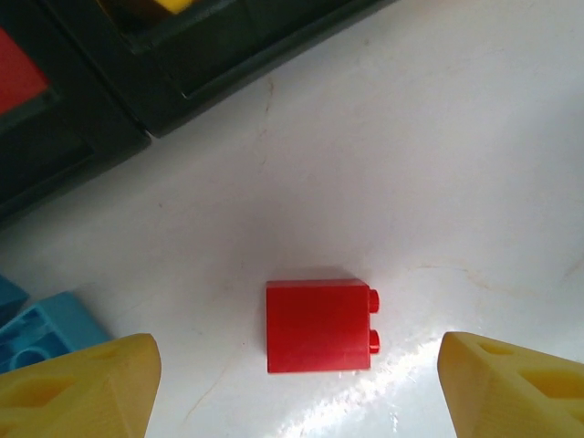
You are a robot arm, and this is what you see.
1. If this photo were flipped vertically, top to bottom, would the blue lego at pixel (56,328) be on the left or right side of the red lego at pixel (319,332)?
Left
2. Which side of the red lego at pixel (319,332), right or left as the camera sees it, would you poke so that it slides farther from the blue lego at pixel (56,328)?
Left
